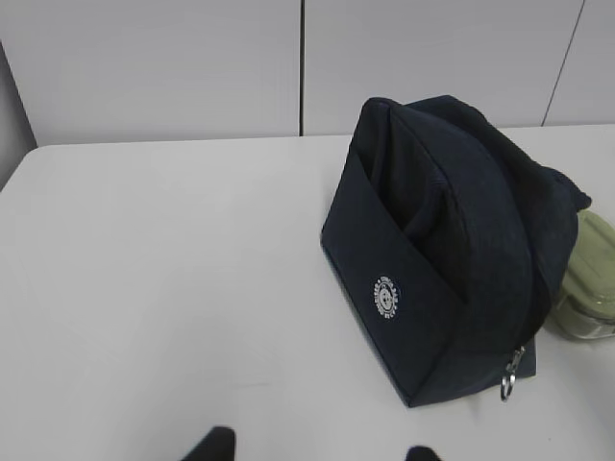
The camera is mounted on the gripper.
[request] Does the spot at pixel (x=127, y=408) appear deeper in the image than the spot at pixel (x=110, y=241)?
[reply] no
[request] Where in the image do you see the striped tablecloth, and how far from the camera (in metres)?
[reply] no striped tablecloth visible
[request] How far would I have to move to get from the spot at pixel (x=335, y=413) to the spot at pixel (x=400, y=372) in a straight line? I need it in metres.
[reply] 0.062 metres
